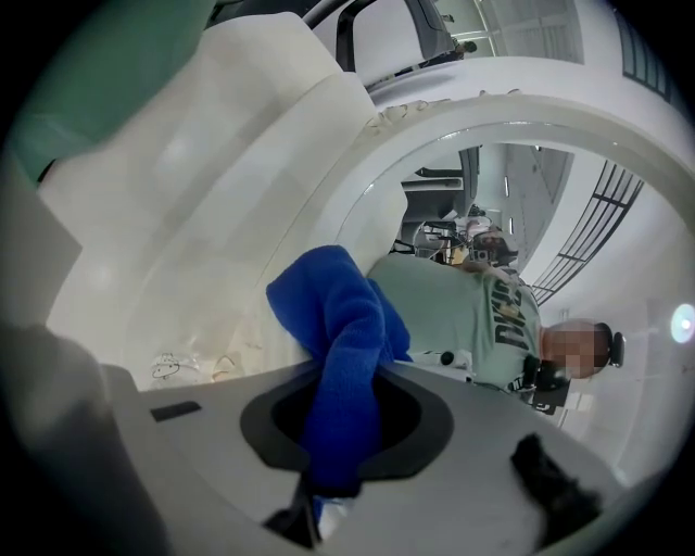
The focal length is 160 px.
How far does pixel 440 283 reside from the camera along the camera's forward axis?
0.48 metres

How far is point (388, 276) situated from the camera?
55.8 cm

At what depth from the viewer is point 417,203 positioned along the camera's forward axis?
86.3cm

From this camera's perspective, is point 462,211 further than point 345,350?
Yes

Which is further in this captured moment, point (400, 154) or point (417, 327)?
point (417, 327)

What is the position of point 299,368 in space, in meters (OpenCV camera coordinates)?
(-0.030, 0.053, 0.088)

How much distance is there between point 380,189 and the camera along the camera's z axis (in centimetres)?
21.3

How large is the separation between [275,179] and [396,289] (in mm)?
450

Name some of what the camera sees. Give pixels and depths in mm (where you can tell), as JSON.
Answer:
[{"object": "blue cloth", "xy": [342, 359], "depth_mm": 80}, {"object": "mirror", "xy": [510, 251]}]

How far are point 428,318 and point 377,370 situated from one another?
43.4 cm

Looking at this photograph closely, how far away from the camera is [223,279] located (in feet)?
0.58

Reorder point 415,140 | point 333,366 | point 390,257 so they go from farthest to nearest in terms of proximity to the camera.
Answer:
point 390,257, point 415,140, point 333,366

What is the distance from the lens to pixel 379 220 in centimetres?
56.6

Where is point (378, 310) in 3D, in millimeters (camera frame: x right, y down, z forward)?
(17, 19, 99)

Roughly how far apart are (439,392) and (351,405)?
41 millimetres

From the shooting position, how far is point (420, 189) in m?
0.75

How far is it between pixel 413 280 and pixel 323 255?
1.531ft

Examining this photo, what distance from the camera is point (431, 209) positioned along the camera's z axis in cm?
85.5
